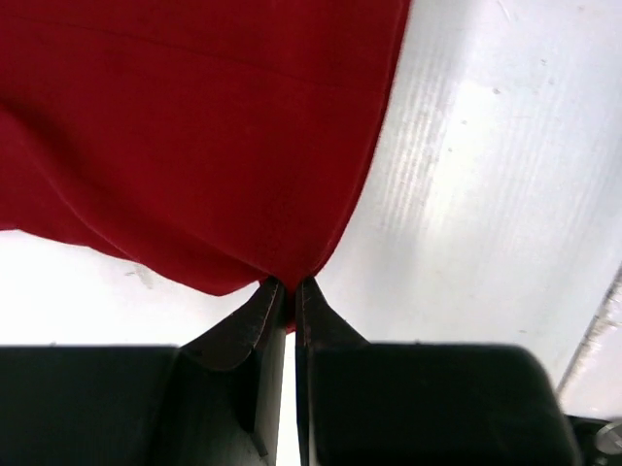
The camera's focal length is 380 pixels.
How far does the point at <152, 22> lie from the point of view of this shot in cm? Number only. 17.0
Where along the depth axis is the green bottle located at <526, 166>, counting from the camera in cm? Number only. no green bottle in view
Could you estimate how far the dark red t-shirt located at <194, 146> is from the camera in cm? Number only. 18.8
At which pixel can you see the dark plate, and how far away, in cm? no dark plate in view
